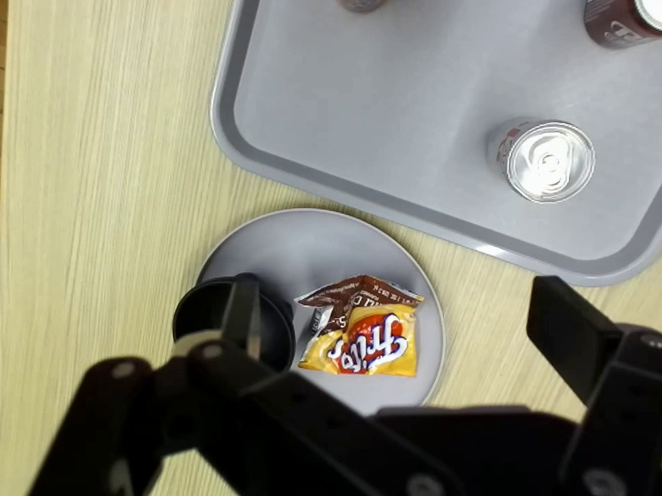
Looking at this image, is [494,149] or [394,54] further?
[394,54]

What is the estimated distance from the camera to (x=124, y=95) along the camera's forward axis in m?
0.491

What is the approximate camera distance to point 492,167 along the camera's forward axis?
45.2 centimetres

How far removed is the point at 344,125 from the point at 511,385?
30.2 centimetres

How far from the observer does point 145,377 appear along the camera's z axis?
105mm

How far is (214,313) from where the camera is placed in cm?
51.5

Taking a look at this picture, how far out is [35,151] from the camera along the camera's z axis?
524 mm

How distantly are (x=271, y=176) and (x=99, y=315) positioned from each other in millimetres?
274

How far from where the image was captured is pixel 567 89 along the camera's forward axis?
0.426 meters

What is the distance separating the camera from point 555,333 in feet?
0.494

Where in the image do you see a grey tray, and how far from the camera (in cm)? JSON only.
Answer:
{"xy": [440, 89], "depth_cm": 44.2}

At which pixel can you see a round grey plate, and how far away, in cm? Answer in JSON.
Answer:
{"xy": [309, 242], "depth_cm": 49.9}

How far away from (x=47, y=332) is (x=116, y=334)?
92 mm

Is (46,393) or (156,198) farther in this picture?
(46,393)

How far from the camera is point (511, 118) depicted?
0.439 metres

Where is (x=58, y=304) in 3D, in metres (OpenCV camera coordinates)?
(-0.320, 0.066, 0.572)

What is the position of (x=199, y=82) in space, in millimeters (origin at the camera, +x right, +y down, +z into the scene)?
(-126, -159, 475)

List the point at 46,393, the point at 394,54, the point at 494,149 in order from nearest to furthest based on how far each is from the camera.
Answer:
1. the point at 494,149
2. the point at 394,54
3. the point at 46,393

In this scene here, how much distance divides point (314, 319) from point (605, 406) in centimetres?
43.6
